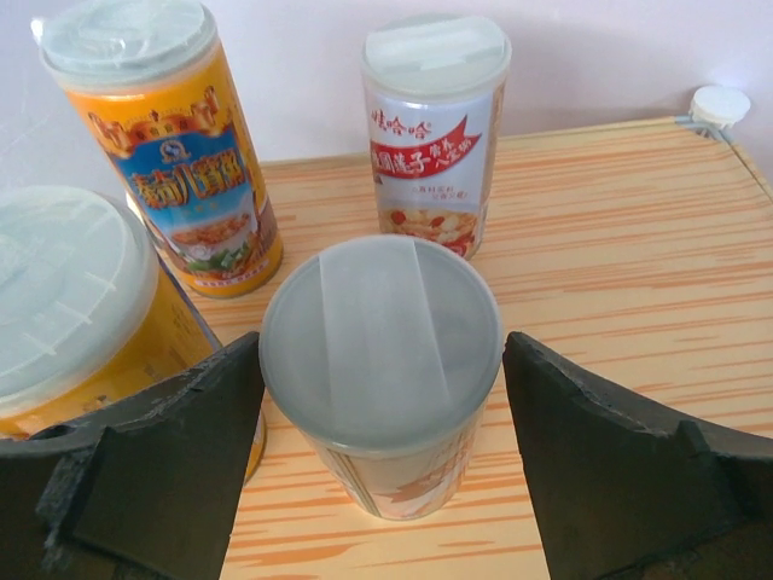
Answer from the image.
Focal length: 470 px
How far ahead, along the approach direction, is the can at <140, 67> from the gripper fingers, in centimeters?
Answer:
9.0 cm.
How far left or right of the fingertips is the can at <140, 67>, in centimeters?
Answer:
Left: 8.8 cm.
Need depth of the white lid at <79, 268> from the camera. Answer in centimeters.
Answer:
11.4 cm.
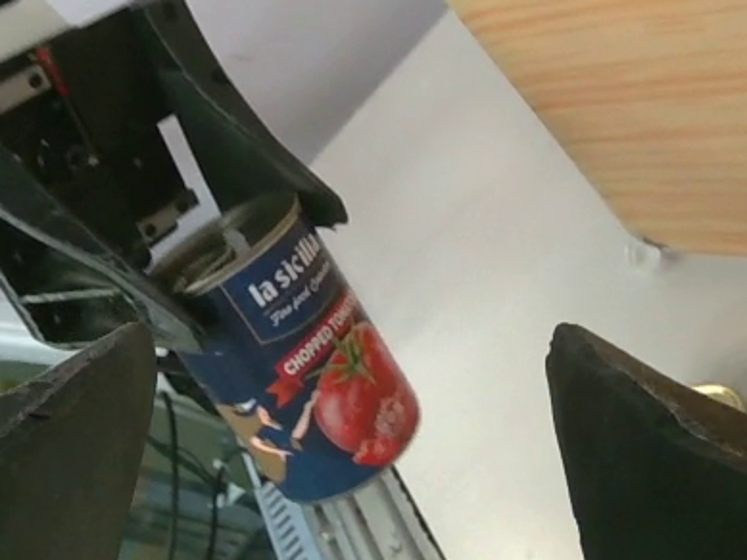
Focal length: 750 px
How far ahead, along the approach direction, is the can at <296, 367> from the gripper fingers, in centimeters?
Answer:
6.0 cm.
How far left or right of the fingertips is the can at <296, 367>, in centimeters?
Answer:
Left: 2.1 cm.
